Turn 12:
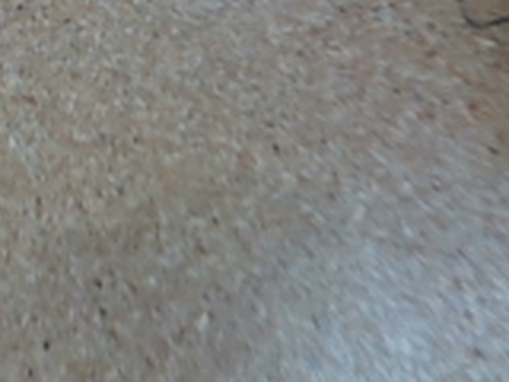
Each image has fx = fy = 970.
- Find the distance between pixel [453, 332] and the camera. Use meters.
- 0.180 meters from the camera.
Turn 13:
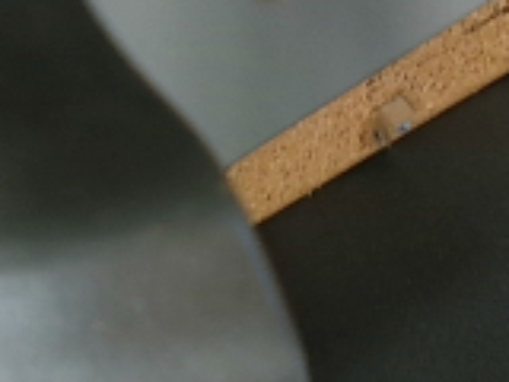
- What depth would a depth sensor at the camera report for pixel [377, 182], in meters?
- About 0.455 meters from the camera.
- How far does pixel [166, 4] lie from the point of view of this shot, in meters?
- I'd estimate 0.191 meters.
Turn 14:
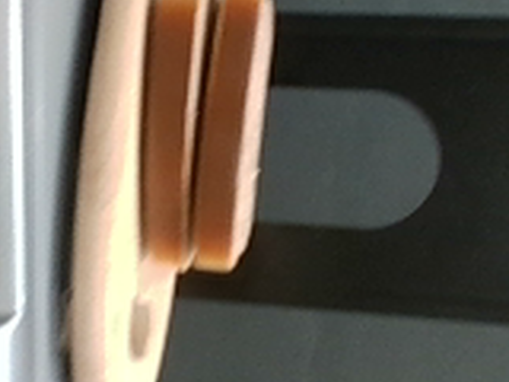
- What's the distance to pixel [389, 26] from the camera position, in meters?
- That's 0.391 meters.
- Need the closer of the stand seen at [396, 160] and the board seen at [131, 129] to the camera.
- Pretty sure it's the board.
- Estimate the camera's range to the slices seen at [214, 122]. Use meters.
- 0.274 meters, roughly.
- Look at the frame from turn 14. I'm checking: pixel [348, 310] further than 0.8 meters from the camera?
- nope
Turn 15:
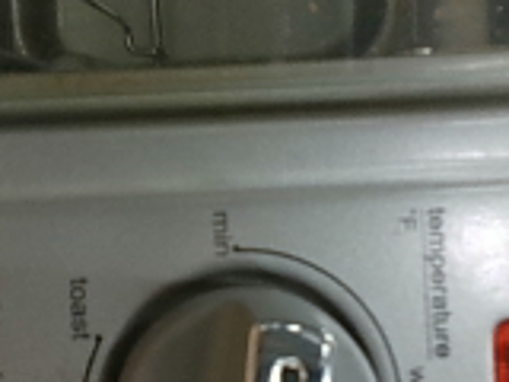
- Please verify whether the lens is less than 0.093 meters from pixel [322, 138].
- nope
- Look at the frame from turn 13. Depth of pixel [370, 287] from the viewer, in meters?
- Looks like 0.402 meters.
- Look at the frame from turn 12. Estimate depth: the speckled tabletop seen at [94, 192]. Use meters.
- Close to 0.189 meters.
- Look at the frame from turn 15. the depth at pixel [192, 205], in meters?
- Depth: 0.131 meters.
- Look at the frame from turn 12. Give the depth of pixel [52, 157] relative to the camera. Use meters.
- Pixel [52, 157] sits about 0.190 meters away.
